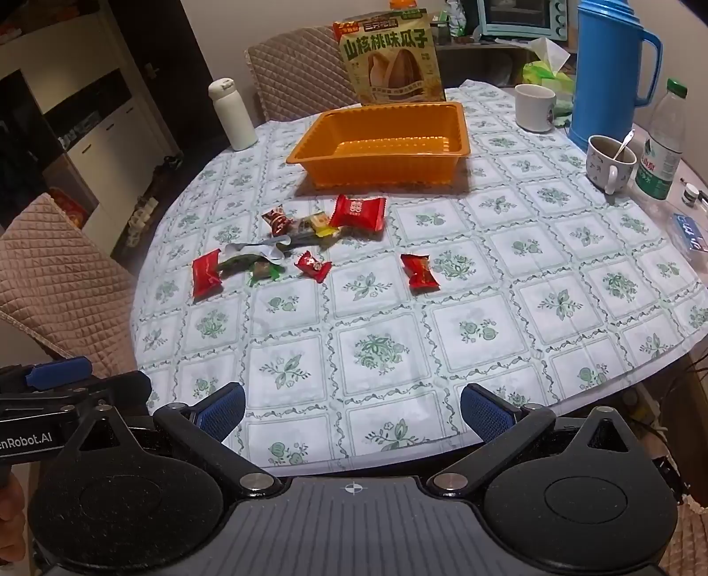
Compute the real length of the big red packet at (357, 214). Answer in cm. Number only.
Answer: 6.5
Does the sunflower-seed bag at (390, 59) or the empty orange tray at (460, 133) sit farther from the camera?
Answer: sunflower-seed bag
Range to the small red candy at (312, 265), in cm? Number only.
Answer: 39.8
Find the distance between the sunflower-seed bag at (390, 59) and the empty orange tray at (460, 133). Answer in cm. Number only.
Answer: 26.8
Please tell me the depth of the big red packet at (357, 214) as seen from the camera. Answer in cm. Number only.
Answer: 41.0
